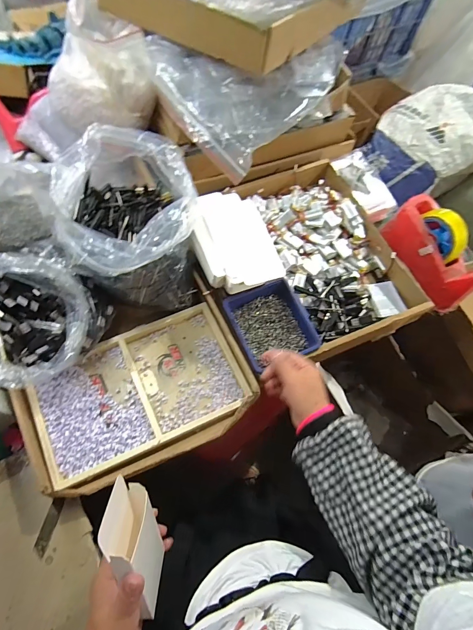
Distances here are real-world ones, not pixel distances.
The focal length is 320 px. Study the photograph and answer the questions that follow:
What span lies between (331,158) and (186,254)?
445 millimetres

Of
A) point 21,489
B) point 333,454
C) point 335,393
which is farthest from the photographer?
point 335,393

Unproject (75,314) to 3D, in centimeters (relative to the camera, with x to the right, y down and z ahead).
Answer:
(-25.2, 0.3, 48.7)

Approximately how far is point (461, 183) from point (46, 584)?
5.380 feet

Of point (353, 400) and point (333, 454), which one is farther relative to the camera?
point (353, 400)

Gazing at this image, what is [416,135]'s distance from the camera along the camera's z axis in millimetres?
1245

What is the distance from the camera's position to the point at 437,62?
157.6 cm

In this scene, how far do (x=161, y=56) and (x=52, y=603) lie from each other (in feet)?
2.851

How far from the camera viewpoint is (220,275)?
1.672ft

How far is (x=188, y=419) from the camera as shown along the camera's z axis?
505 mm

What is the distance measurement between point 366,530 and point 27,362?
0.502 m

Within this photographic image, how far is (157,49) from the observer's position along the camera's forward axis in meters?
0.600

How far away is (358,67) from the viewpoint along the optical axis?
1.561 m

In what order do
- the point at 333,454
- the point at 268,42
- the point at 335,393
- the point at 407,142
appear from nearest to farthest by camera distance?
the point at 333,454 < the point at 268,42 < the point at 335,393 < the point at 407,142

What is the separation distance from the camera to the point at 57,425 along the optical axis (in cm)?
47.0

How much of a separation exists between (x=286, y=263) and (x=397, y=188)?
2.790 feet

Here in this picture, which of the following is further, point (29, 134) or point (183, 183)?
point (29, 134)

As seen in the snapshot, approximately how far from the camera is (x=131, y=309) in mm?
588

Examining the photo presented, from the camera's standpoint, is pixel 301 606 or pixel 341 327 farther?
pixel 341 327

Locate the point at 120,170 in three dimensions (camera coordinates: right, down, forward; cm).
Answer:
(-24.7, -29.4, 69.9)

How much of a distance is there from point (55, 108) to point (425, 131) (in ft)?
3.874

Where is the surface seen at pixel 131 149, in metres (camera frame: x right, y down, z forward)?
(-0.157, -0.236, 0.492)

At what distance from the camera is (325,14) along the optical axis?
2.013ft
